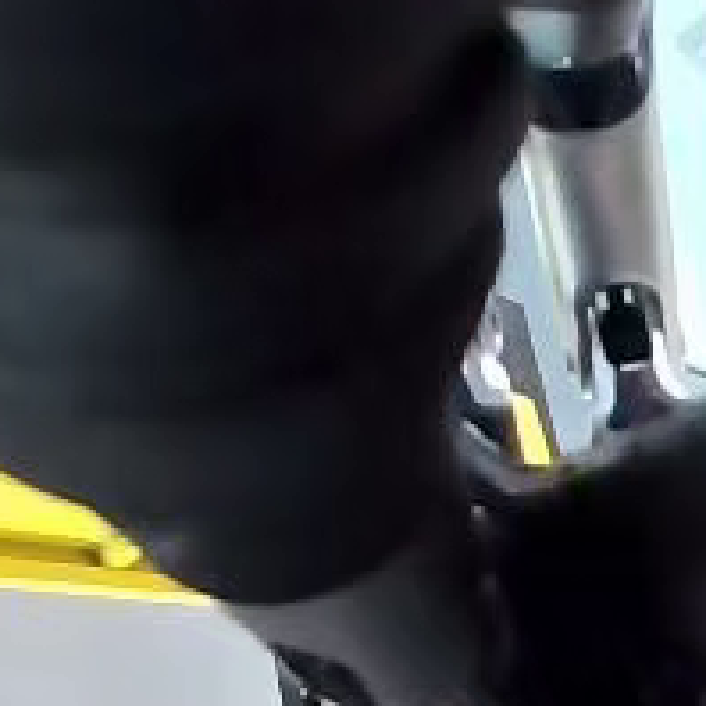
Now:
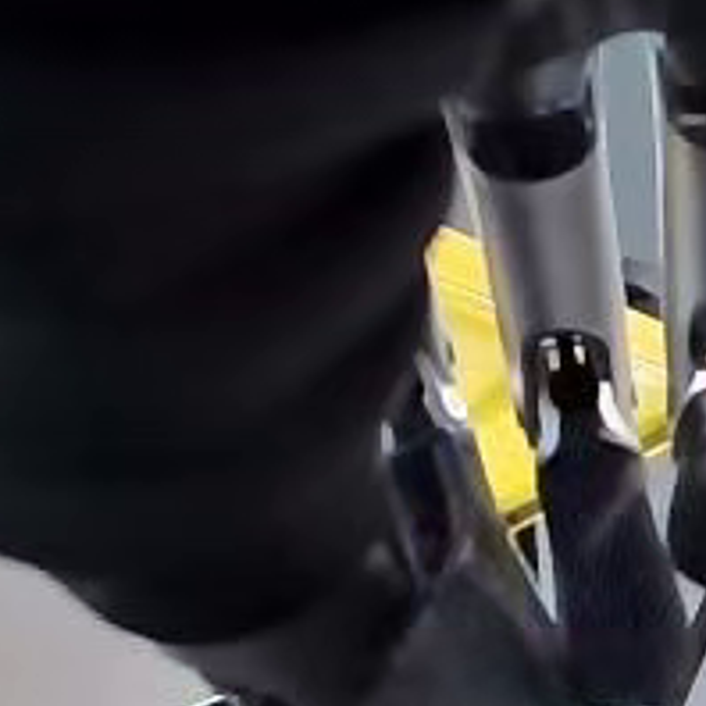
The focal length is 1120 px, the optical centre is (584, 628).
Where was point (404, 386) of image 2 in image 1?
on the gripper
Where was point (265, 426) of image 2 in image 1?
on the gripper
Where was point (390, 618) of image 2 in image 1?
on the gripper
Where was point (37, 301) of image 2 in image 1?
on the gripper
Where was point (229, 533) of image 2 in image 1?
on the gripper
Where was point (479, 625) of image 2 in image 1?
on the gripper
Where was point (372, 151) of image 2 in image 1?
on the gripper
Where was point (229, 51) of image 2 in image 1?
on the gripper
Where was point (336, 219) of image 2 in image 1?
on the gripper
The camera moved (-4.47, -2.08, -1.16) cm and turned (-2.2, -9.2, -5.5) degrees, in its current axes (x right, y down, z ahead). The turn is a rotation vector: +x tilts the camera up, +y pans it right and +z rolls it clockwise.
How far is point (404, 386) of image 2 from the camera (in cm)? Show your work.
In image 1: it moves with the camera, so can't triangulate
Depth ≈ 8.1 cm
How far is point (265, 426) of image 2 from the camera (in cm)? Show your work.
In image 1: it moves with the camera, so can't triangulate
Depth ≈ 7.1 cm
